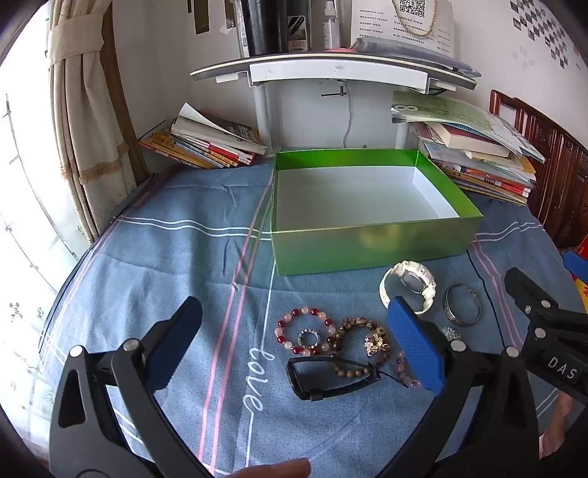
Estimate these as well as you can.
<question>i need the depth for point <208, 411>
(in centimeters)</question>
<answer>15.1</answer>
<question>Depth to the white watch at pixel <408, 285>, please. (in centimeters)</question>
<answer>23.7</answer>
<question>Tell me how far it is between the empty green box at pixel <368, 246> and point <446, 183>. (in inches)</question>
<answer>7.7</answer>
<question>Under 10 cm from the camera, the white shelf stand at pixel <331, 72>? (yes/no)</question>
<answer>no</answer>
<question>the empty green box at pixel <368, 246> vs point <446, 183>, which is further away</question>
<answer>point <446, 183></answer>
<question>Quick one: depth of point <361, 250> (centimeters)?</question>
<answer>24.2</answer>
